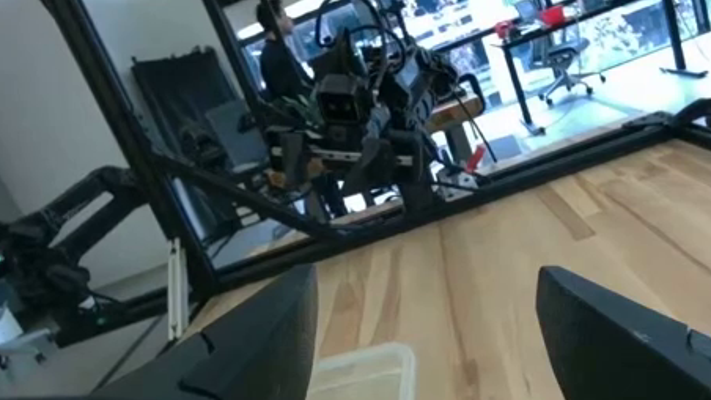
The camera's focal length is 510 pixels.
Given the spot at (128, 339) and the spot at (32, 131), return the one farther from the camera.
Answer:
the spot at (32, 131)
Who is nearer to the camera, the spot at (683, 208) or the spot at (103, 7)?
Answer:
the spot at (683, 208)
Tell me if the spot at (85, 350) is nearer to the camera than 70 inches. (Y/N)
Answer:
Y
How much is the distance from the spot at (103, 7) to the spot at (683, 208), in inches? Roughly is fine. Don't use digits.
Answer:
one hundred fifty-eight inches
